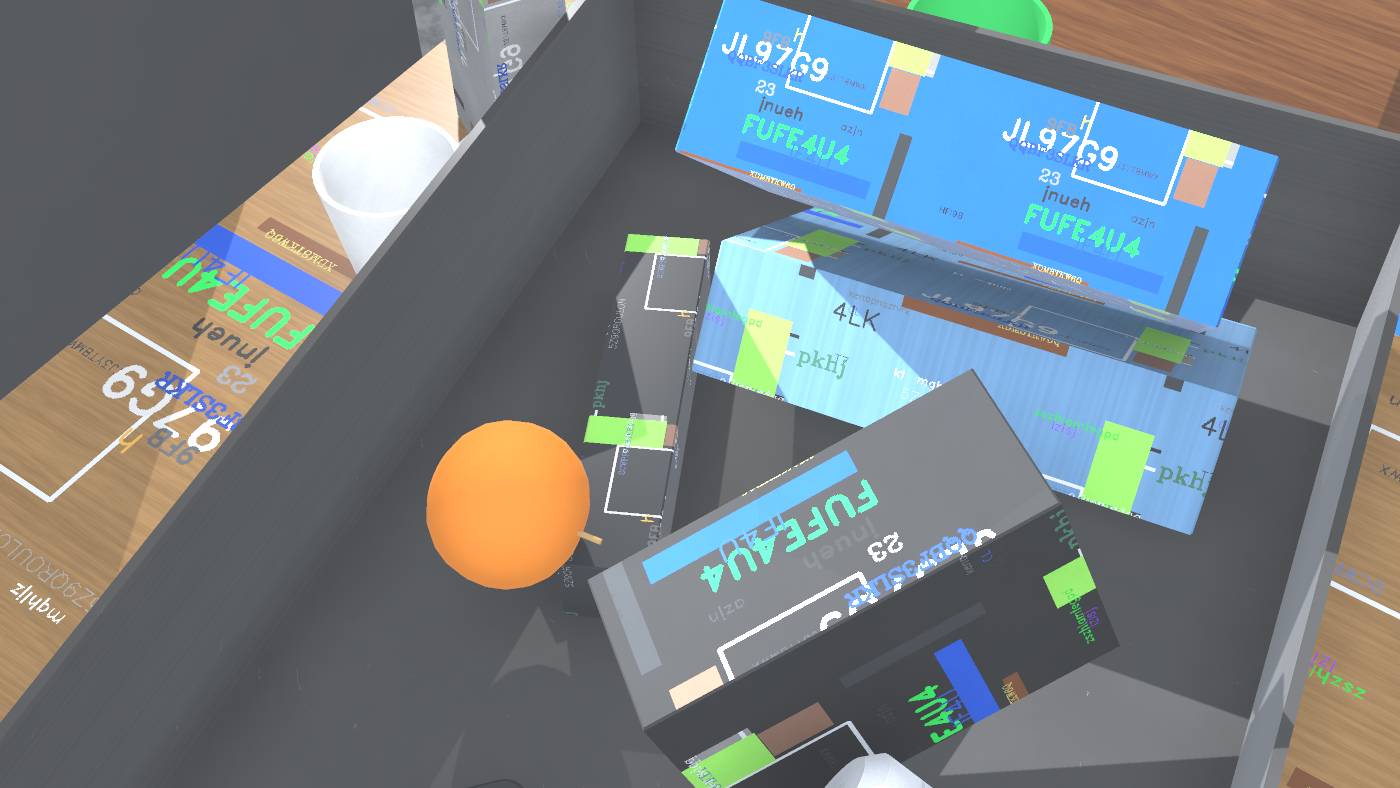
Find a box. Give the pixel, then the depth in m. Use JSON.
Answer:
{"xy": [640, 408], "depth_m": 0.765}

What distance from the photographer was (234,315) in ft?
2.833

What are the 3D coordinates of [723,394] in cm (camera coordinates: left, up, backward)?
(-1.1, 0.0, -82.0)

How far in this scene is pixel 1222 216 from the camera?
22.75 inches

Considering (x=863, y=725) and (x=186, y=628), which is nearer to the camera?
(x=863, y=725)

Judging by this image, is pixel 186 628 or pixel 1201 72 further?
pixel 1201 72

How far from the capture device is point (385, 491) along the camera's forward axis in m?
0.786

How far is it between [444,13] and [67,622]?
1.194 ft

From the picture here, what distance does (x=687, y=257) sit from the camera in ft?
2.709

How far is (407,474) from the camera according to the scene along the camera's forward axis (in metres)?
0.793

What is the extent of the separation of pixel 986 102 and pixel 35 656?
1.523 feet

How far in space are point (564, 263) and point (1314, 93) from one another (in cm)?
58.4

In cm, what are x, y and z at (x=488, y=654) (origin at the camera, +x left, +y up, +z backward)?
(9.0, -11.1, -72.9)

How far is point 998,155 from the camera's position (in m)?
0.596

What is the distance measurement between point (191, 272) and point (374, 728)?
29.7 cm

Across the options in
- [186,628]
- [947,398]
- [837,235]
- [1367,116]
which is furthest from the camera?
[1367,116]

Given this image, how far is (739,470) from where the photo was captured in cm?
79.0

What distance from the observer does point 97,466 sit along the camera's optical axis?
803 mm
